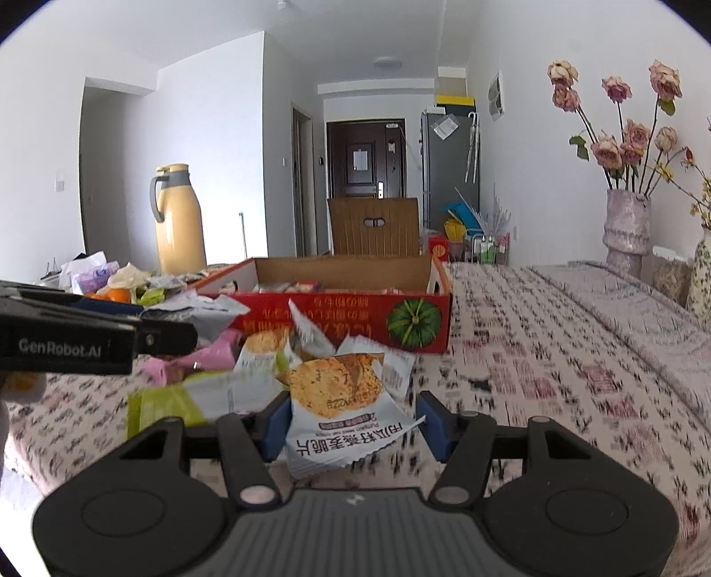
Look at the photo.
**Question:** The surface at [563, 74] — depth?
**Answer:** 46.1 centimeters.

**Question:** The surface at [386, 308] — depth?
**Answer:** 34.1 centimeters.

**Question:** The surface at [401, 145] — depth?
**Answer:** 434.2 centimeters.

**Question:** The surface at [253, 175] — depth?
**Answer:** 269.9 centimeters.

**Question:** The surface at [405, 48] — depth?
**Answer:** 268.3 centimeters.

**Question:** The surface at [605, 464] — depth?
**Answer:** 5.4 centimeters.

